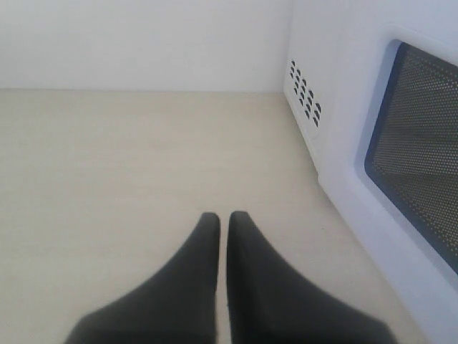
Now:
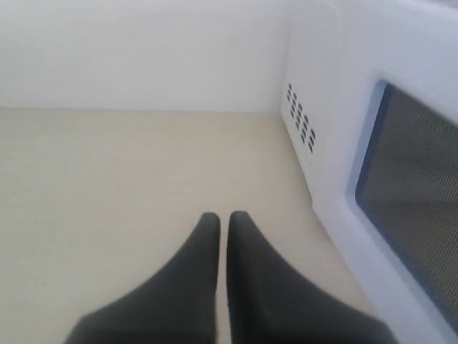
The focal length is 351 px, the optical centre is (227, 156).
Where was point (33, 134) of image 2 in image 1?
[31, 114]
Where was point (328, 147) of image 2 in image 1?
[336, 117]
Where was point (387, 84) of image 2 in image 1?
[401, 44]
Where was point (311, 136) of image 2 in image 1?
[316, 110]
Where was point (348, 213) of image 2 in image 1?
[357, 183]
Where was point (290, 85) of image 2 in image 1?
[293, 61]
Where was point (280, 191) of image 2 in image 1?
[285, 167]
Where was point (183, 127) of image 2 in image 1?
[184, 106]
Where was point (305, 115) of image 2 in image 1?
[309, 90]
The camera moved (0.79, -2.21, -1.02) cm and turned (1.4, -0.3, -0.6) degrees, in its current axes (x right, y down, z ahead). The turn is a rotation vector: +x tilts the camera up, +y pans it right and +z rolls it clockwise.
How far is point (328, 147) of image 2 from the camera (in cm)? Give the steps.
Same point in image 1: (336, 117)
Lens distortion: small
Without the rotation = (336, 117) rotated by (-1.4, 0.3, 0.6) degrees = (338, 127)
Shift in y = 127 − 147 = -20 px
Pixels from centre = 127 − 156 = -29 px
Depth = (focal length × move down − pixels from centre × move ahead) / shift = (351 × (-2.21) − (-29) × (-1.02)) / (-20) = (-775.71 − 29.58) / (-20) = -805.29 / (-20) = 40.3 cm
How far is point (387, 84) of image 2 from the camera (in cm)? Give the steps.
Same point in image 1: (401, 44)
Lens distortion: small
Without the rotation = (401, 44) rotated by (-1.4, 0.3, 0.6) degrees = (403, 55)
Shift in y = 55 − 84 = -29 px
Pixels from centre = 55 − 156 = -101 px
Depth = (focal length × move down − pixels from centre × move ahead) / shift = (351 × (-2.21) − (-101) × (-1.02)) / (-29) = (-775.71 − 103.02) / (-29) = -878.73 / (-29) = 30.3 cm
